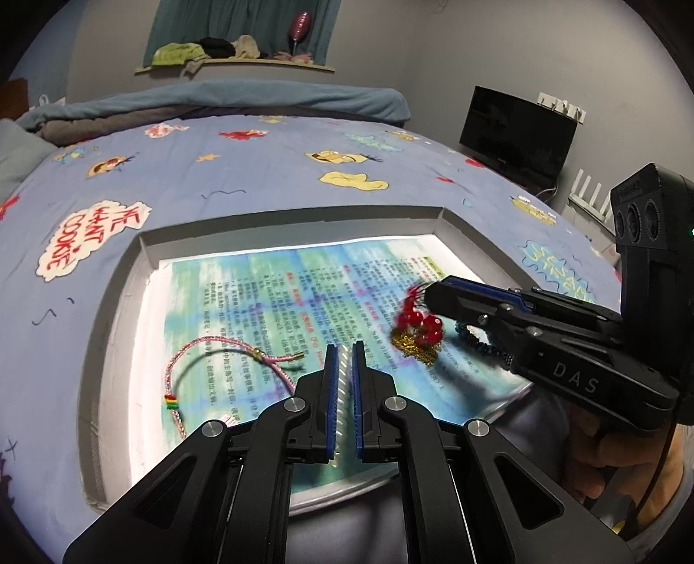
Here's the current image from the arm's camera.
pixel of the blue cartoon cover = column 269, row 174
depth of the tray at column 130, row 278 (centimetres) = 14
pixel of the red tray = red tray not found
